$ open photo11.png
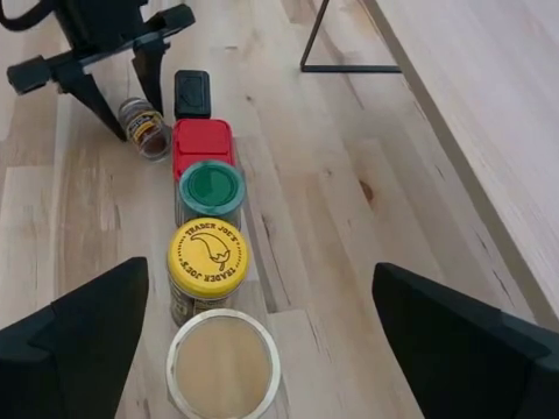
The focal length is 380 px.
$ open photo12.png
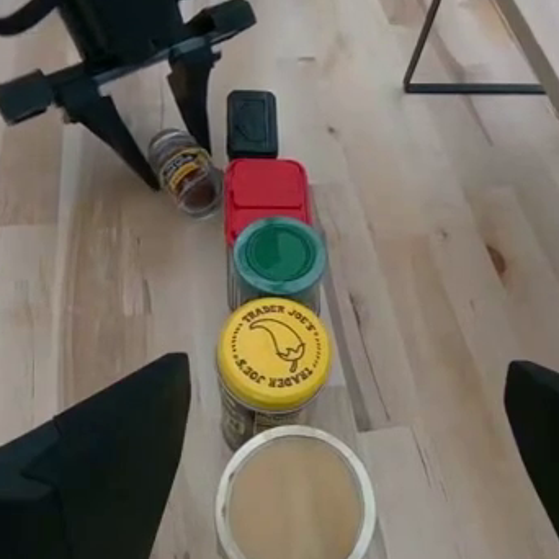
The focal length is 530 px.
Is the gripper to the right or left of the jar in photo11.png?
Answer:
Right
